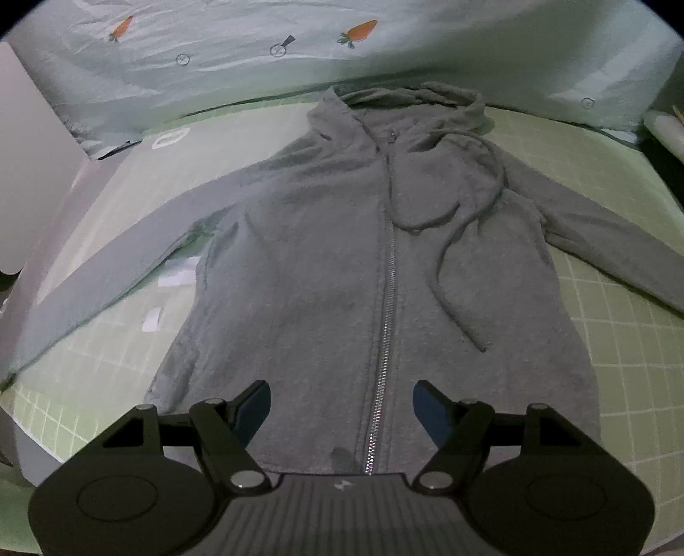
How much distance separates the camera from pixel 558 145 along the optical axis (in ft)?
1.225

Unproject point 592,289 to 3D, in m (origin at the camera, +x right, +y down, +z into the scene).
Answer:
(0.251, -0.022, 0.244)

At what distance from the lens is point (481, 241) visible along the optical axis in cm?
27.7

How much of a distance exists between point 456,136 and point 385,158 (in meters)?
0.100

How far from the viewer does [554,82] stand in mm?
354

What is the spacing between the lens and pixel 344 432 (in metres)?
0.209

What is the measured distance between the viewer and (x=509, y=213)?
0.286m

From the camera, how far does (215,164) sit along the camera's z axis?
0.428 m

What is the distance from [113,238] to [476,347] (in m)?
0.489

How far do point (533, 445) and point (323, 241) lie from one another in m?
0.264

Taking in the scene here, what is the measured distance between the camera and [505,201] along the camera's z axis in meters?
0.293

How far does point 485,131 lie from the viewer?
0.396 metres

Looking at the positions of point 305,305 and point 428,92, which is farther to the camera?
point 428,92

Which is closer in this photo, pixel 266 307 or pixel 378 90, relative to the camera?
pixel 266 307

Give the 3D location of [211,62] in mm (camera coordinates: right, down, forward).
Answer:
(-228, -444, 405)

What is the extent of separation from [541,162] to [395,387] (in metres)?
0.384

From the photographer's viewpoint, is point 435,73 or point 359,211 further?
point 435,73

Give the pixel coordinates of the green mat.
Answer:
[620,342]
